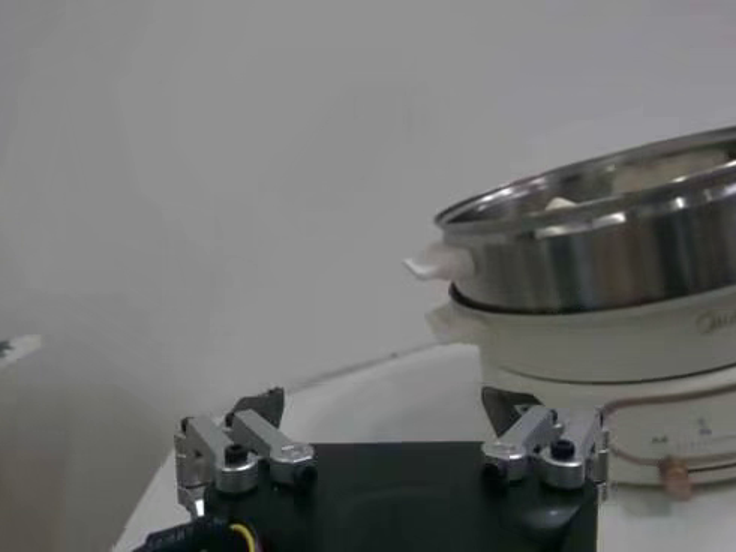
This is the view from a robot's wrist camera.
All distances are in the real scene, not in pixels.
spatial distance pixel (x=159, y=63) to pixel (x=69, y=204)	24 cm
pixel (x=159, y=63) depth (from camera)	66 cm
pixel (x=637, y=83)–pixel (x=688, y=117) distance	10 cm
